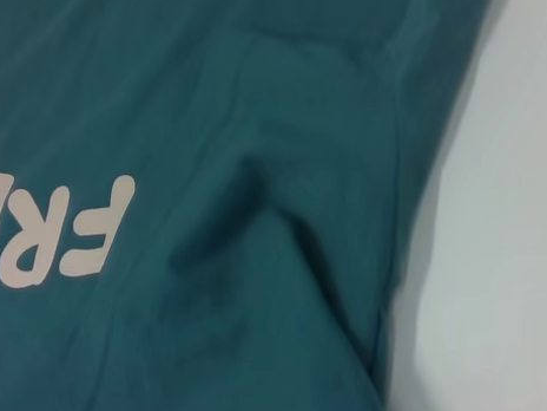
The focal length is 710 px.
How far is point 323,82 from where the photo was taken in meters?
0.311

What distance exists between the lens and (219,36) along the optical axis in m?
0.346

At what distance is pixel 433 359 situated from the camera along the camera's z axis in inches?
9.68

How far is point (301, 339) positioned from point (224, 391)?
1.39 inches

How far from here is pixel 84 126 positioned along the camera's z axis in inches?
13.93

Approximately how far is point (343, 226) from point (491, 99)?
0.075 meters

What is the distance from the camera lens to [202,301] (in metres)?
0.284

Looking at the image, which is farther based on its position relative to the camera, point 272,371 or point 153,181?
point 153,181

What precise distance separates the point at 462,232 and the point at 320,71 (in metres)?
0.099

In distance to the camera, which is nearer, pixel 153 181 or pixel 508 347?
pixel 508 347

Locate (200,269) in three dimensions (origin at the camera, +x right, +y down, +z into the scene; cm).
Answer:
(-3.0, 2.6, 29.1)

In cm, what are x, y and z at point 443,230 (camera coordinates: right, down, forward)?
(6.3, 0.9, 26.4)

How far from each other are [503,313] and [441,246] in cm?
3.3

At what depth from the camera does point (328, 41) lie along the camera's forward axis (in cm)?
31.9

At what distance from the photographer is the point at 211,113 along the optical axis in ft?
1.073

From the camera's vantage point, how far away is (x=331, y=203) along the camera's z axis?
0.282m

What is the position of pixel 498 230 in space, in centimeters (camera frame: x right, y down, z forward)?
(8.0, 0.9, 25.7)

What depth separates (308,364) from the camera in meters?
0.252

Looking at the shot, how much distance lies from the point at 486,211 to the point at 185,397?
5.16 inches

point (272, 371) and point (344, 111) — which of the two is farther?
point (344, 111)

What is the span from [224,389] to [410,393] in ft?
0.224
